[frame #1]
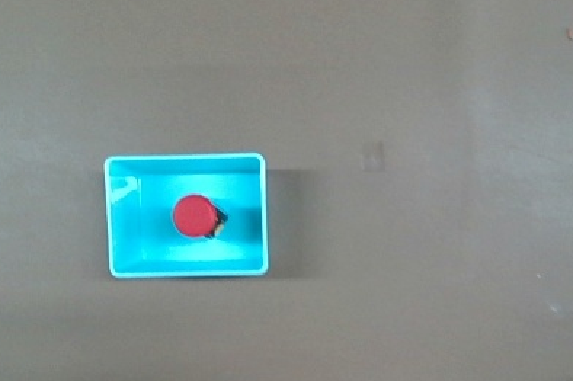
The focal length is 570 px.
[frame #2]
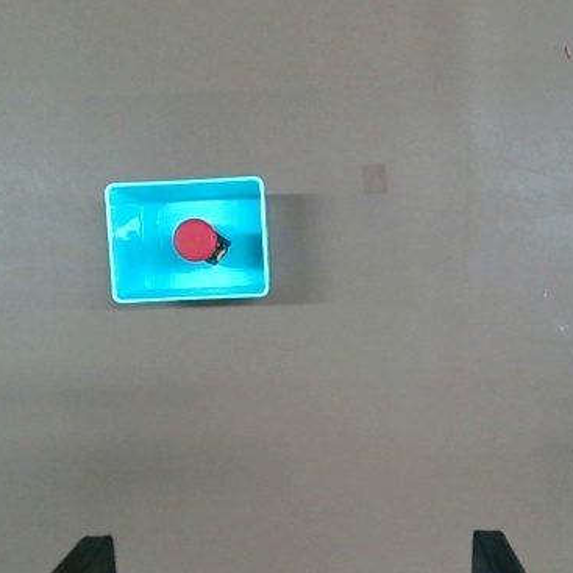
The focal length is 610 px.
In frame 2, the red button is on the left.
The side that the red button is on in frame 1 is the left.
